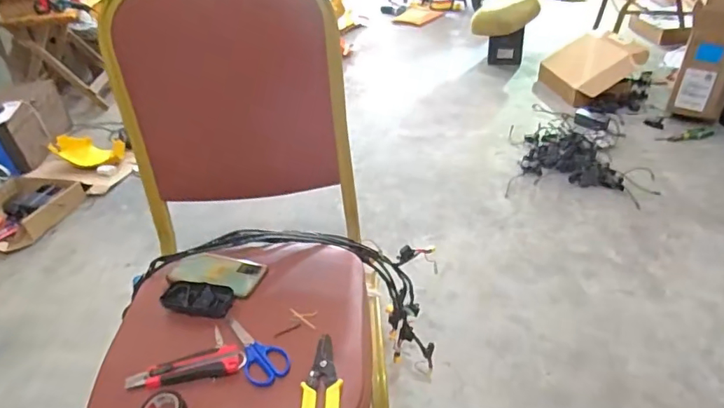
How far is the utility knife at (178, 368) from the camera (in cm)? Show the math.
Opposite edges: (123, 387), (244, 355)
Physical size parallel to the image plane ≈ 17.0 cm
Apparent size = √((244 - 123)² + (387 - 355)²) = 125 px
Focal length ≈ 490 px
Depth = focal length × physical size / apparent size = 490 × 17.0 / 125 = 66.6 cm
